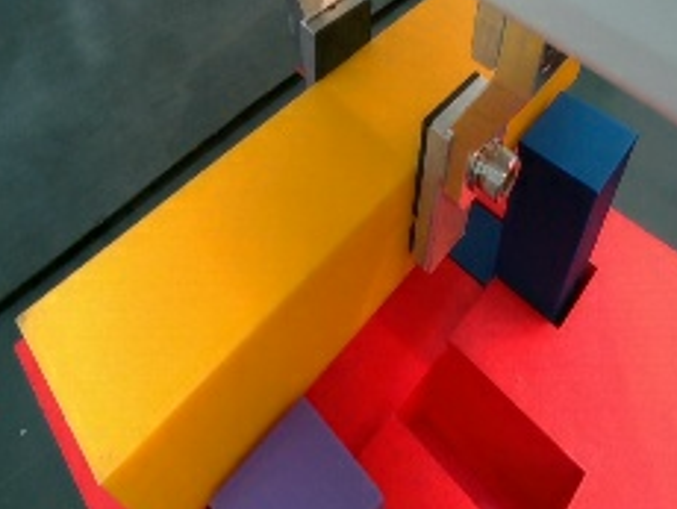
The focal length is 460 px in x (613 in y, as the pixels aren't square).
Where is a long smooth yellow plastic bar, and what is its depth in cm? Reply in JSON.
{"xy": [169, 354], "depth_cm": 9.2}
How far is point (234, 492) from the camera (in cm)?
11.0
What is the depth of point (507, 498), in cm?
20.6
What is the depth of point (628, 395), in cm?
17.5
